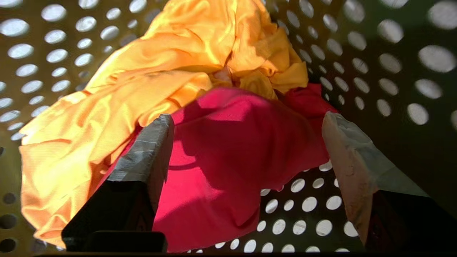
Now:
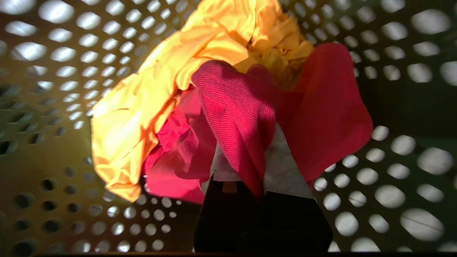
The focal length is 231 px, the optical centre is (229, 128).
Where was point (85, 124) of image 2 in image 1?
[3, 149]
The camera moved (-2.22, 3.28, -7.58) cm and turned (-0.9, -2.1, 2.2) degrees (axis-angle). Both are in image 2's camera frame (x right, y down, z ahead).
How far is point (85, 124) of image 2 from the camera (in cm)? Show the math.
Same point in image 1: (3, 149)
Lens distortion: small
With the camera's turn undone = (3, 149) rotated by (0.9, 2.1, -2.2) degrees = (20, 153)
Shift in x = 20 - 85 = -65 px
Pixels from centre = 20 - 229 = -209 px
Depth = (focal length * move right - pixels from centre * move ahead) / shift = (231 * (-2.22) - (-209) * (-7.58)) / (-65) = (-512.82 - 1584.22) / (-65) = -2097.04 / (-65) = 32.3 cm
